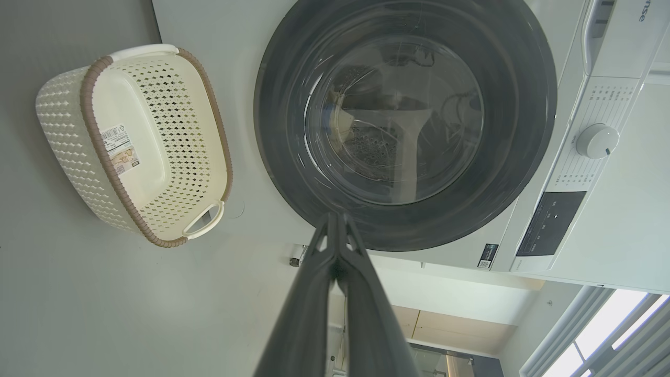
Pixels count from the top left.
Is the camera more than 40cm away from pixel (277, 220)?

yes

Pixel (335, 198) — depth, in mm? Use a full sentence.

Pixel (335, 198) appears at a camera distance of 516mm.

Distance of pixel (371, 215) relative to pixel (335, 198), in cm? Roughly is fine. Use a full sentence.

The straight-line distance between pixel (335, 198) and pixel (371, 215) is 8cm.

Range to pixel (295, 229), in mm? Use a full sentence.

From the viewpoint of this photo, pixel (295, 229) is 582mm away.

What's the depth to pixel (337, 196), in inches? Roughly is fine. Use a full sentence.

The estimated depth of pixel (337, 196) from the camera is 20in.

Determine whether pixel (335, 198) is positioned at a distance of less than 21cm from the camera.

no

